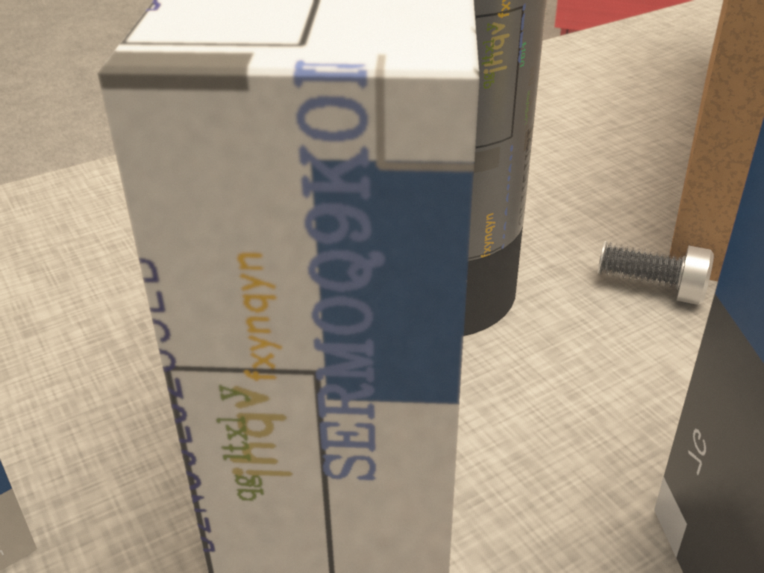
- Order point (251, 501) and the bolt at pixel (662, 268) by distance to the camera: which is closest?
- The nearer to the camera, of point (251, 501) and the bolt at pixel (662, 268), is point (251, 501).
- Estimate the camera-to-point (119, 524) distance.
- The range from the camera to point (119, 524) is 29.9 centimeters.
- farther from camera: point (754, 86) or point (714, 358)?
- Checking point (754, 86) against point (714, 358), the farther from the camera turns out to be point (754, 86).
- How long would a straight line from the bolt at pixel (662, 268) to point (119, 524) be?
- Going straight from the bolt at pixel (662, 268) to point (119, 524) covers 24.7 centimeters.
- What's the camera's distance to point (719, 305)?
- The camera sees point (719, 305) at a depth of 24.0 centimeters.
